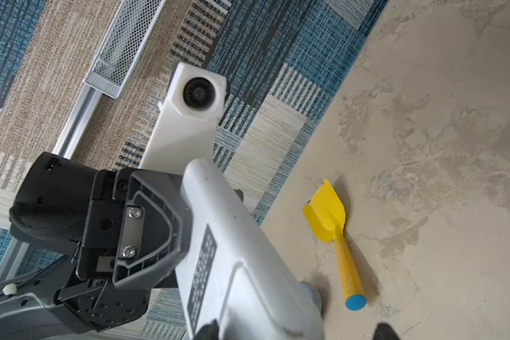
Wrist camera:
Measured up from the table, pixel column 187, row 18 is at 30 cm.
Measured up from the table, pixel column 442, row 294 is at 0 cm.
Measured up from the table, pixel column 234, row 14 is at 23 cm.
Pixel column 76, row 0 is 46 cm above the table.
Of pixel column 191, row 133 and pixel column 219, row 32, pixel column 219, row 32 is lower.
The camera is 31 cm above the table.
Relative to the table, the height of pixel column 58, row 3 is 48 cm.
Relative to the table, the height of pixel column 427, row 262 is 0 cm.
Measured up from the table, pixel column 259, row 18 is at 19 cm.
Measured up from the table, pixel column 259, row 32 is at 17 cm.
